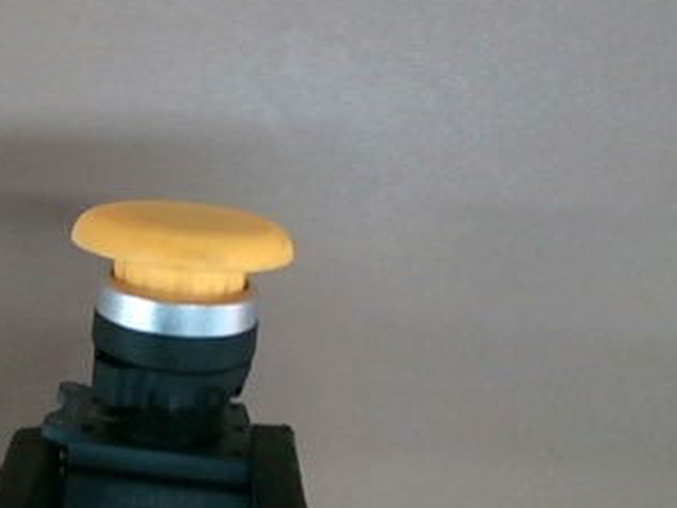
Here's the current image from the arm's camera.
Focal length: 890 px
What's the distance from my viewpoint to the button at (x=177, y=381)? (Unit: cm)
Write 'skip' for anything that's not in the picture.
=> I'd estimate 15.1 cm.
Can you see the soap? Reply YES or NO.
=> NO
